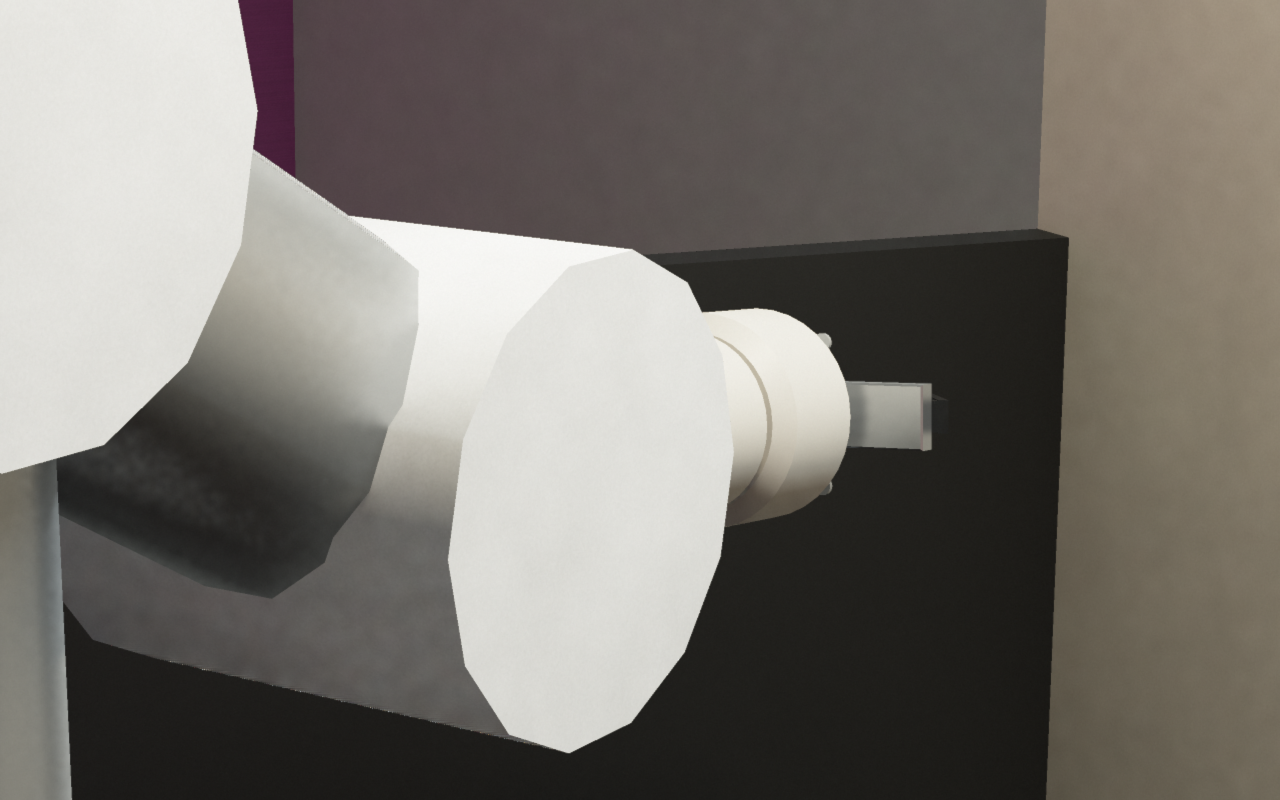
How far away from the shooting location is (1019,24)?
367.3cm

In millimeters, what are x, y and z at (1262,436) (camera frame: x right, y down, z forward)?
(192, 11, 928)

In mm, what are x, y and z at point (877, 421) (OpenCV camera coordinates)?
(63, 6, 795)

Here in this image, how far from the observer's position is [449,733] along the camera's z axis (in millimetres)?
959

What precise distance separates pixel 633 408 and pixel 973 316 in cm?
38.4

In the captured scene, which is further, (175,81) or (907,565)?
(907,565)

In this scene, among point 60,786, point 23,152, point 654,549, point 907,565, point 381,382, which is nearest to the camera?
point 23,152

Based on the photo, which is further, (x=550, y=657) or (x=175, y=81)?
(x=550, y=657)

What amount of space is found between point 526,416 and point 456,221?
3.85m

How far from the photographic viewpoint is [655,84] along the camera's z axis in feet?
13.52

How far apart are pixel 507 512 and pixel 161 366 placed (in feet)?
0.35

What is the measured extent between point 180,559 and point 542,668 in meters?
0.08

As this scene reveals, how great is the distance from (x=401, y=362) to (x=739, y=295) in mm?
375

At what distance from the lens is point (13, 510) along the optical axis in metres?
0.52

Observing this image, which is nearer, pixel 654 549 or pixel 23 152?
pixel 23 152

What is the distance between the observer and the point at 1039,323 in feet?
3.35

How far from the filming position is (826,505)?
1.00 meters

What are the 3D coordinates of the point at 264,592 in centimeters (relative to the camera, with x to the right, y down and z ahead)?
(-7.8, 4.0, 62.4)

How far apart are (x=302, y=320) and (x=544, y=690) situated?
10.2 cm

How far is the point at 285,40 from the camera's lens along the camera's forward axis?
463.9cm

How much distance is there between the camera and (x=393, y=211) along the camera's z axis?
4.54 m

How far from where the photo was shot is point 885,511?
101.1cm

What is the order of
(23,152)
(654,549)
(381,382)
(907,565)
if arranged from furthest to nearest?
(907,565)
(654,549)
(381,382)
(23,152)
